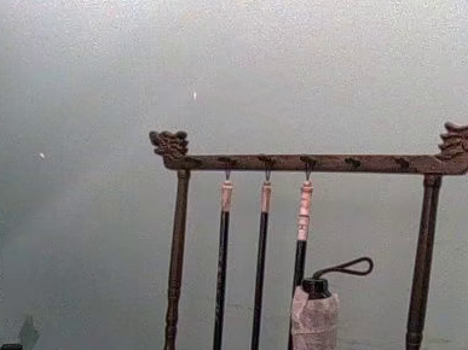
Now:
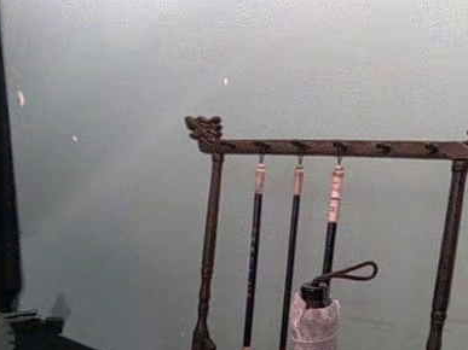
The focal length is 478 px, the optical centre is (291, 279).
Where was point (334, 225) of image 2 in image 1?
[303, 243]
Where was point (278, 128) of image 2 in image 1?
[248, 143]
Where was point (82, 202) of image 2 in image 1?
[50, 220]
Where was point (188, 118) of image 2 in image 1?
[152, 133]
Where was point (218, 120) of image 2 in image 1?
[183, 135]
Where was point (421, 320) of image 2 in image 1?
[397, 340]
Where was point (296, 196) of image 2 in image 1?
[264, 213]
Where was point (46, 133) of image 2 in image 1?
[12, 150]
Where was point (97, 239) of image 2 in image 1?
[65, 259]
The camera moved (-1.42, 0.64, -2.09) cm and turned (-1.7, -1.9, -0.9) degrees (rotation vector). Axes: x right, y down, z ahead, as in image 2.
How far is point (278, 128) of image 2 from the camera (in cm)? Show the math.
Match in image 1: (248, 143)
Lens distortion: small
Corrected for the turn = (248, 143) rotated by (1.7, 1.9, 0.9) degrees = (266, 127)
Parallax in x = 266 - 278 = -12 px
Pixels from centre = 266 - 291 = -25 px
Depth = (focal length * move right - pixels from centre * move ahead) / parallax = (478 * (-1.42) - (-25) * (-2.09)) / (-12) = (-678.76 - 52.25) / (-12) = -731.01 / (-12) = 60.9 cm
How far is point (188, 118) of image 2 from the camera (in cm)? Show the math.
Match in image 1: (152, 133)
Lens distortion: small
Corrected for the turn = (152, 133) rotated by (1.7, 1.9, 0.9) degrees = (170, 117)
Parallax in x = 170 - 188 = -18 px
Pixels from centre = 170 - 291 = -121 px
Depth = (focal length * move right - pixels from centre * move ahead) / parallax = (478 * (-1.42) - (-121) * (-2.09)) / (-18) = (-678.76 - 252.89) / (-18) = -931.65 / (-18) = 51.8 cm
